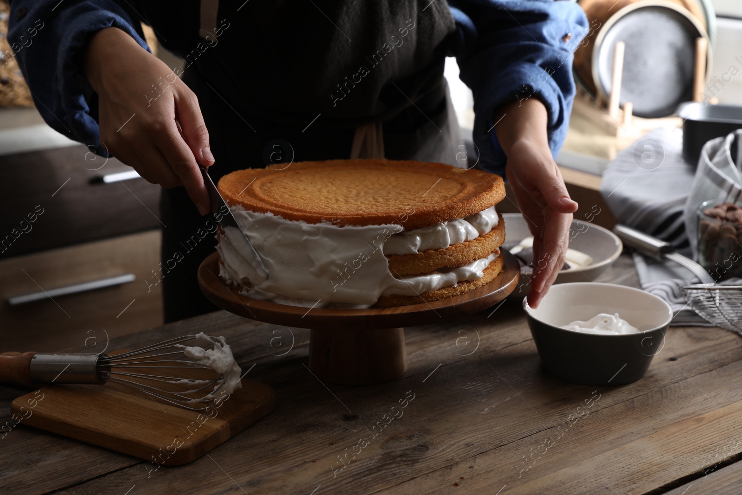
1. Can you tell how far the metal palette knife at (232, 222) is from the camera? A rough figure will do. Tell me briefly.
Looks like 89 centimeters.
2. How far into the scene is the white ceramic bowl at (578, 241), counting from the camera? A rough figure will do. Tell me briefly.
Somewhere near 117 centimeters.
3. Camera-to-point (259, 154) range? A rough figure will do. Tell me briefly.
110 centimeters, roughly.
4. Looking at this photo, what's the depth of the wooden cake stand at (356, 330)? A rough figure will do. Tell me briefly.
About 83 centimeters from the camera.
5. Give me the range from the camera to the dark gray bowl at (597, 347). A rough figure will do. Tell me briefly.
88 centimeters from the camera.
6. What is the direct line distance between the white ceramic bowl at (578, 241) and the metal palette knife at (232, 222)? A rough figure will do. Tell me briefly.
Approximately 47 centimeters.
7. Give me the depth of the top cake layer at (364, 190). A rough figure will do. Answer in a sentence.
The top cake layer at (364, 190) sits about 92 centimeters away.
